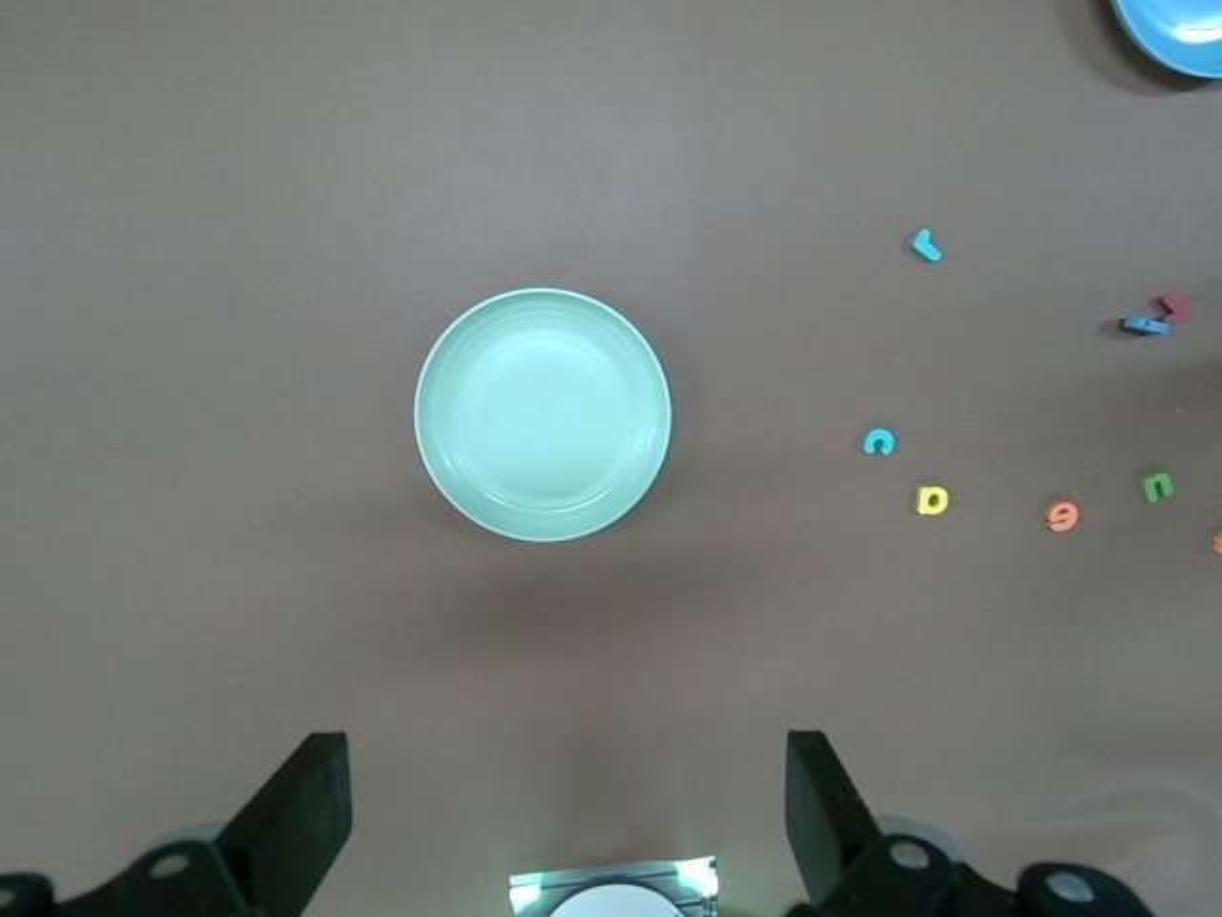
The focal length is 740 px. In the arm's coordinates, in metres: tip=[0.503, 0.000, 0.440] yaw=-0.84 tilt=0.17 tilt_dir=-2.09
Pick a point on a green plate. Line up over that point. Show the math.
Green plate: pixel (545, 415)
Going straight down, the gripper lands at: (573, 411)
Error right in the image ≈ -0.022 m
Error up in the image ≈ -0.002 m
Image right, in the arm's axes = (cos(yaw), sin(yaw)) = (cos(-0.84), sin(-0.84)) = (0.667, -0.745)
Image up, in the arm's axes = (-sin(yaw), cos(yaw)) = (0.745, 0.667)
Move = error right × image right + error up × image up = -0.022 × (0.667, -0.745) + (-0.002) × (0.745, 0.667) = (-0.016, 0.015) m
Goal = tip + move = (0.503, 0.000) + (-0.016, 0.015) = (0.487, 0.015) m
Length of the move = √((-0.016)² + 0.015²) = 0.022 m
Lined up to begin with (within 0.02 m)? 0.022 ≥ 0.02, so no
